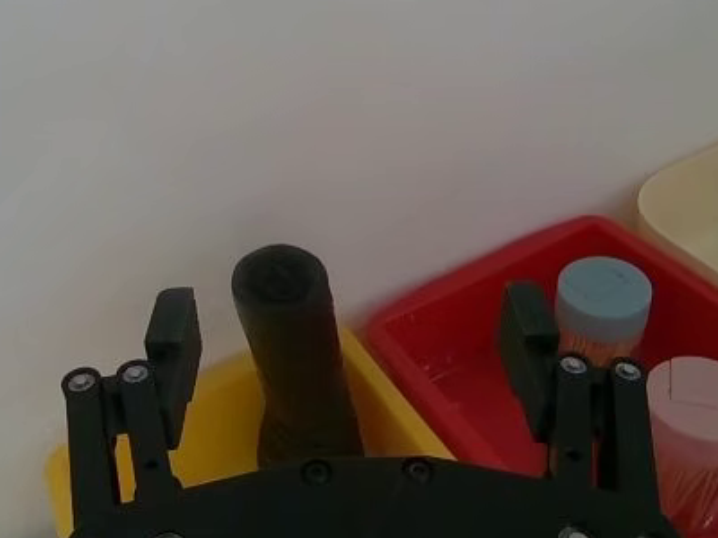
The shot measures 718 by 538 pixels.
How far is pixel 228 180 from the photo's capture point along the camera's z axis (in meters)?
0.344

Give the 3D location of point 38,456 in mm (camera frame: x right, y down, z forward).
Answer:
(-175, 102, 379)

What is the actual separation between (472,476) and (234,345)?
29.6 centimetres

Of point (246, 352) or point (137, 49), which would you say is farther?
point (246, 352)

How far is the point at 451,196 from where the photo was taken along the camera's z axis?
42.0 centimetres

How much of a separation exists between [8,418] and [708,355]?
0.387 m

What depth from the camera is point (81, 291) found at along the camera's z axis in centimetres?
34.0

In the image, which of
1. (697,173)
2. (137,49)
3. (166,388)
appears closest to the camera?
(166,388)

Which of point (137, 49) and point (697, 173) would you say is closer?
point (137, 49)

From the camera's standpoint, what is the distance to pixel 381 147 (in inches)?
14.82

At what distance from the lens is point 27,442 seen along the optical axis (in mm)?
372

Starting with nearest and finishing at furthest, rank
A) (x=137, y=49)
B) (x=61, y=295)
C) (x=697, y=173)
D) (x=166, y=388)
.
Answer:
(x=166, y=388)
(x=137, y=49)
(x=61, y=295)
(x=697, y=173)

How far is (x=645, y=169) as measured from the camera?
49.4 cm

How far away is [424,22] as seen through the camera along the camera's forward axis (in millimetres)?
348

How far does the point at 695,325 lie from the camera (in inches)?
16.35

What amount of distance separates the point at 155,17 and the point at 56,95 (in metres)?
0.052

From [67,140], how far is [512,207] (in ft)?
0.885

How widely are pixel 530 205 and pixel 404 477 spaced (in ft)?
1.187

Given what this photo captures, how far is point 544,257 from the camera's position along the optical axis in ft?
1.501

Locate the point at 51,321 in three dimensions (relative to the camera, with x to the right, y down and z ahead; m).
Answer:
(-0.151, 0.026, 0.341)

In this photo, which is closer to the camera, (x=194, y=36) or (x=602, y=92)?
(x=194, y=36)

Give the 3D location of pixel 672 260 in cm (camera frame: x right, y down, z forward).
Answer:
(18.7, -0.5, 43.1)

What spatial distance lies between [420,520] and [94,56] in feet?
0.800
